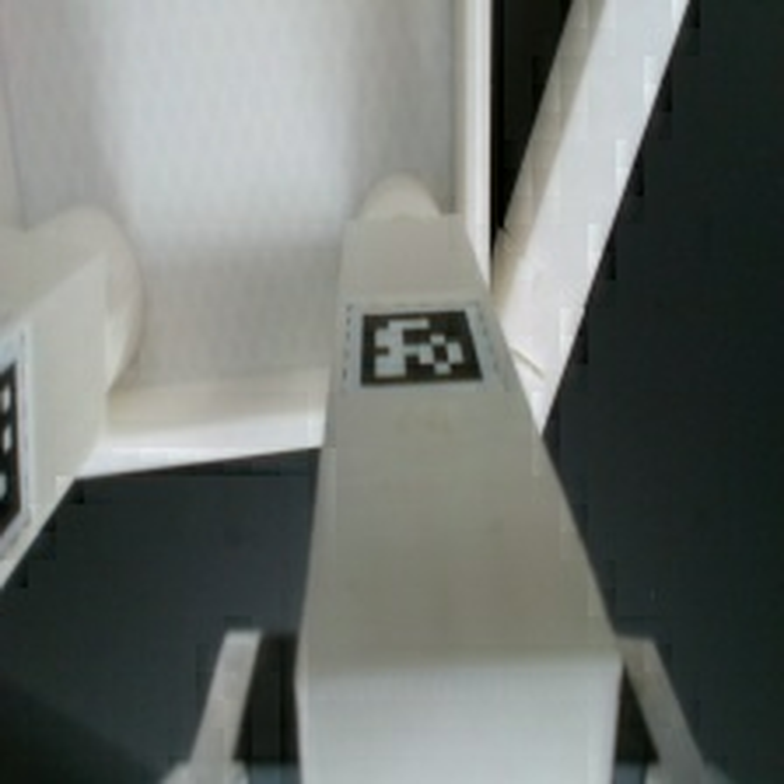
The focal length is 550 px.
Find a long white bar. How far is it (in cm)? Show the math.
Location: (610, 61)
Opposite edges: (518, 182), (614, 214)
Span in pixels = sqrt((614 - 518)**2 + (214 - 182)**2) = 101 px
Physical span ~ 2.8 cm
Depth = focal length * physical span / span in pixels = 550 * 2.8 / 101 = 15.2 cm
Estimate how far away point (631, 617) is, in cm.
21.4
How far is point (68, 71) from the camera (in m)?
0.17
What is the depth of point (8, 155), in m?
0.17
